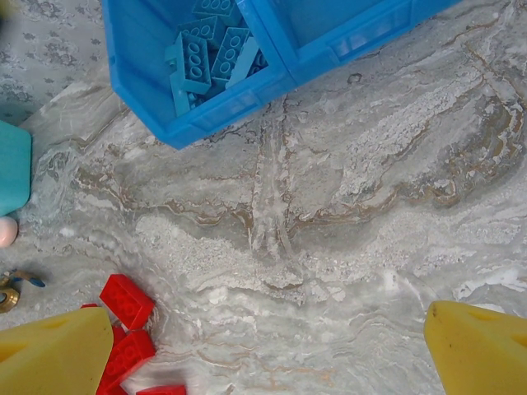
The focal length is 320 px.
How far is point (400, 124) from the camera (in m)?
0.290
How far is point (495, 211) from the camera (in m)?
0.246
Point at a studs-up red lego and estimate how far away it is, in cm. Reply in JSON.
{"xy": [121, 295], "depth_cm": 36.4}
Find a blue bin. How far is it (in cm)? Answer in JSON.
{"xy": [15, 140], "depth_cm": 51.9}
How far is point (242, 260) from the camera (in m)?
0.332
